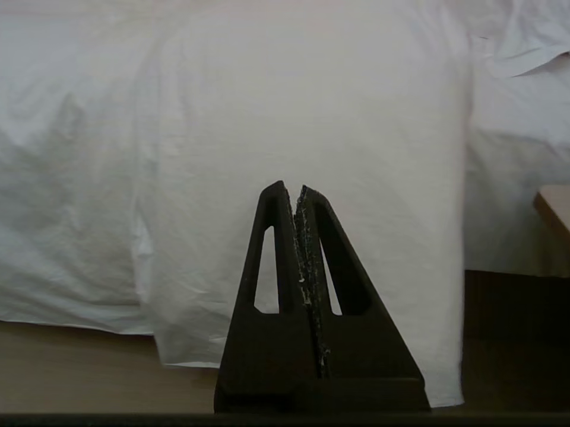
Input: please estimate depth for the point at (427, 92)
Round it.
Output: 0.40 m
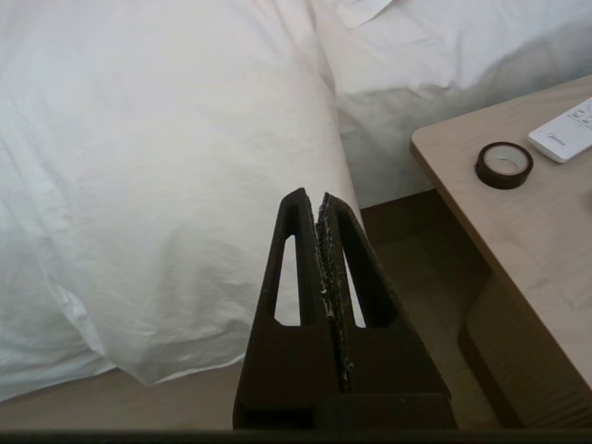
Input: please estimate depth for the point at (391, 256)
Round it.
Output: 1.00 m
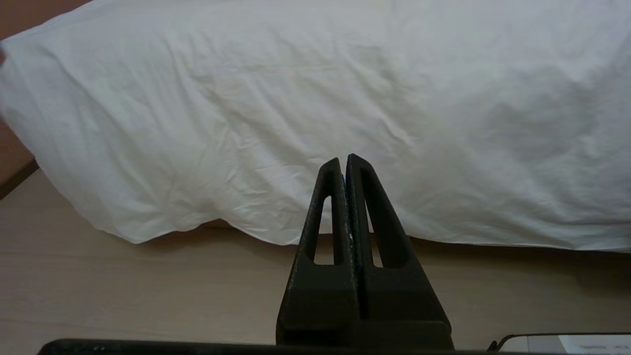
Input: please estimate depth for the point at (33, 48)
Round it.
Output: 0.67 m
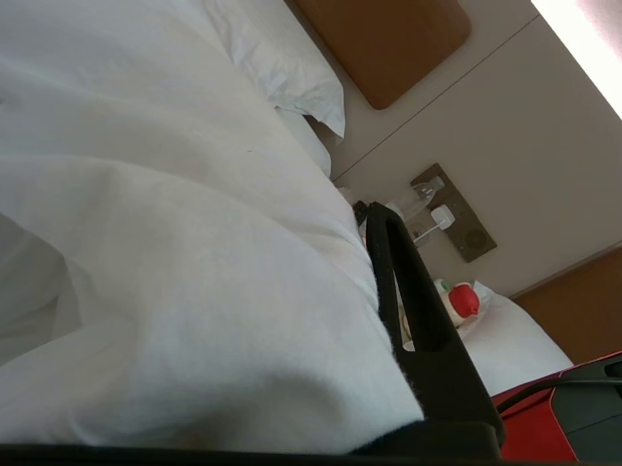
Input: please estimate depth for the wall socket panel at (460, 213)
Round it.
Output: 1.08 m
